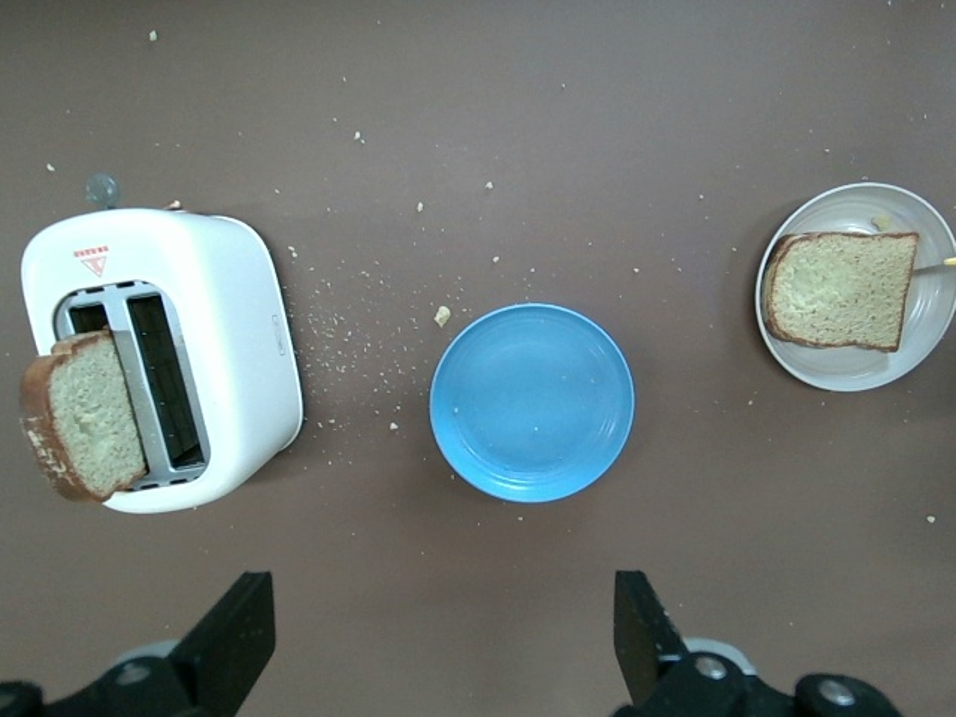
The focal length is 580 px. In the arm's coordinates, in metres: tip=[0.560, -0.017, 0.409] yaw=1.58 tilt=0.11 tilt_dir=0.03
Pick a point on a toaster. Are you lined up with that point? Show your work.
Toaster: pixel (181, 284)
Where the gripper would land: (471, 347)
Offset right in the picture ≈ -0.197 m
Offset up in the picture ≈ 0.073 m
Picture right, in the arm's axes = (cos(yaw), sin(yaw)) = (cos(1.58), sin(1.58)) = (-0.009, 1.000)
Picture up, in the arm's axes = (-sin(yaw), cos(yaw)) = (-1.000, -0.009)
Move = offset right × picture right + offset up × picture up = -0.197 × (-0.009, 1.000) + 0.073 × (-1.000, -0.009) = (-0.071, -0.198) m
Goal = tip + move = (0.560, -0.017) + (-0.071, -0.198) = (0.489, -0.215) m
Length of the move = √((-0.071)² + (-0.198)²) = 0.210 m
Lined up (within 0.02 m)? 0.210 ≥ 0.02, so no
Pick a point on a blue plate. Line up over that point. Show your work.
Blue plate: pixel (532, 387)
Where the gripper would land: (471, 347)
Offset right in the picture ≈ 0.060 m
Offset up in the picture ≈ -0.044 m
Picture right, in the arm's axes = (cos(yaw), sin(yaw)) = (cos(1.58), sin(1.58)) = (-0.009, 1.000)
Picture up, in the arm's axes = (-sin(yaw), cos(yaw)) = (-1.000, -0.009)
Move = offset right × picture right + offset up × picture up = 0.060 × (-0.009, 1.000) + (-0.044) × (-1.000, -0.009) = (0.043, 0.060) m
Goal = tip + move = (0.560, -0.017) + (0.043, 0.060) = (0.603, 0.043) m
Length of the move = √(0.043² + 0.060²) = 0.074 m
Lined up to begin with (within 0.02 m)? 0.074 ≥ 0.02, so no
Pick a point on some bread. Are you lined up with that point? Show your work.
Bread: pixel (78, 421)
Where the gripper would land: (471, 347)
Offset right in the picture ≈ -0.247 m
Offset up in the picture ≈ -0.010 m
Picture right, in the arm's axes = (cos(yaw), sin(yaw)) = (cos(1.58), sin(1.58)) = (-0.009, 1.000)
Picture up, in the arm's axes = (-sin(yaw), cos(yaw)) = (-1.000, -0.009)
Move = offset right × picture right + offset up × picture up = -0.247 × (-0.009, 1.000) + (-0.010) × (-1.000, -0.009) = (0.012, -0.247) m
Goal = tip + move = (0.560, -0.017) + (0.012, -0.247) = (0.572, -0.264) m
Length of the move = √(0.012² + (-0.247)²) = 0.247 m
Lined up (within 0.02 m)? 0.247 ≥ 0.02, so no
